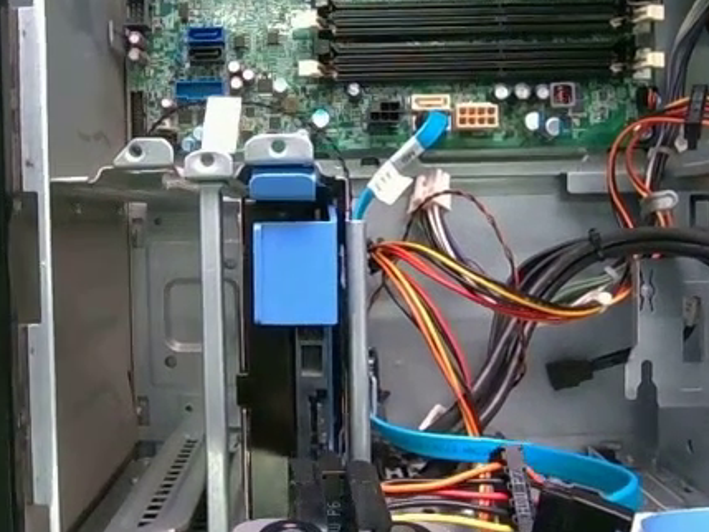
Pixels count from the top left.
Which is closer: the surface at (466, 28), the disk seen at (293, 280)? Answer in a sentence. It's the disk seen at (293, 280).
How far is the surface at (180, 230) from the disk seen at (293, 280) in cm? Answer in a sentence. It comes to 16.8 cm.
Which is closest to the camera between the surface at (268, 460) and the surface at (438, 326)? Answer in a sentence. The surface at (268, 460) is nearer the lens.
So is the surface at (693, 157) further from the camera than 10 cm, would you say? yes
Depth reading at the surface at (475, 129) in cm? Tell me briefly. 30.2 cm from the camera.
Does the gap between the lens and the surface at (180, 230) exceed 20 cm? yes
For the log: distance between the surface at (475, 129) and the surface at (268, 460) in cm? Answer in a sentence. It comes to 18.8 cm.
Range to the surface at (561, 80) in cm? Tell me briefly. 30.9 cm from the camera.
